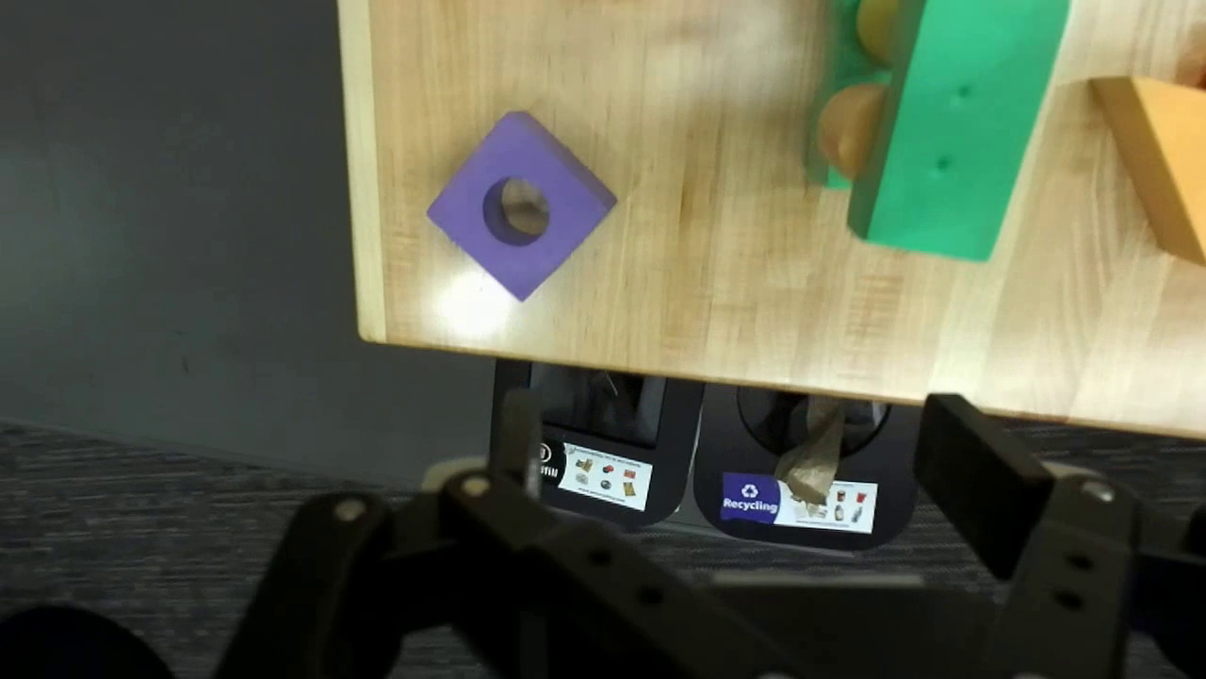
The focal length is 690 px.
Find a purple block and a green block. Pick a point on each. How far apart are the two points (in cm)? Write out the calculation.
Purple block: pixel (521, 152), depth ≈ 37.0 cm
Green block: pixel (977, 45), depth ≈ 18.6 cm
Offset in the image plane ≈ 14.6 cm
Depth offset = 37.0 - 18.6 = 18.4 cm
Distance = sqrt(offset in the image plane^2 + depth offset^2) = sqrt(14.6^2 + 18.4^2) = 23.5 cm
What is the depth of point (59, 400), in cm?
182.8
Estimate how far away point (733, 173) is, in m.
0.39
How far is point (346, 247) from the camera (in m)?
1.54
